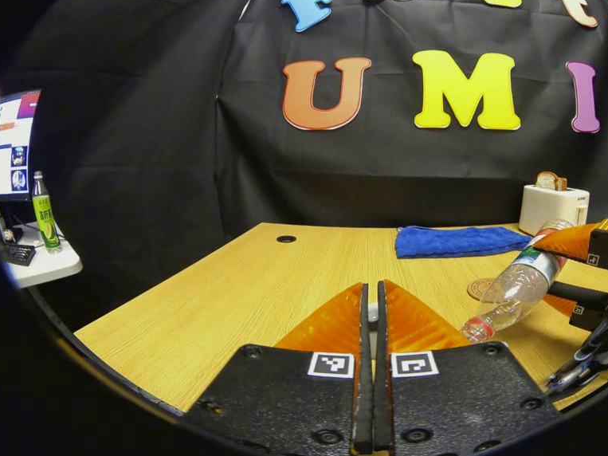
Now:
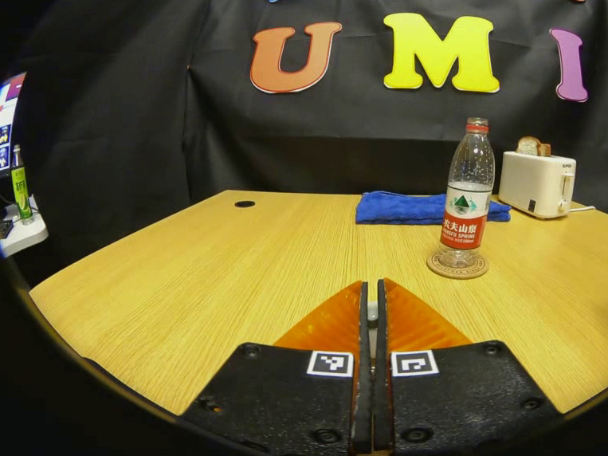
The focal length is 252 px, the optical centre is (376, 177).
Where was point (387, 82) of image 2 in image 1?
[418, 122]
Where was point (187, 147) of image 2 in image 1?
[218, 177]
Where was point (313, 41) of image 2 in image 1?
[344, 77]
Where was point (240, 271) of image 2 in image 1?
[307, 309]
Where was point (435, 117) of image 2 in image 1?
[462, 155]
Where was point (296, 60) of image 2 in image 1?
[328, 97]
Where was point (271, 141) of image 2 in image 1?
[306, 177]
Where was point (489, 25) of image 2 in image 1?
[511, 61]
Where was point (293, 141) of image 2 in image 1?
[329, 177]
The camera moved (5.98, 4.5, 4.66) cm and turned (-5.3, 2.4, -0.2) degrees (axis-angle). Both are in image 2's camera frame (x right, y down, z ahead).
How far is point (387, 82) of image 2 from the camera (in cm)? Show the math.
In image 1: (418, 122)
Lens distortion: too large to triangulate
Depth ≈ 60.6 cm
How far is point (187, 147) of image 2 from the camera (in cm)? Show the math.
In image 1: (218, 177)
Lens distortion: too large to triangulate
Depth ≈ 62.0 cm
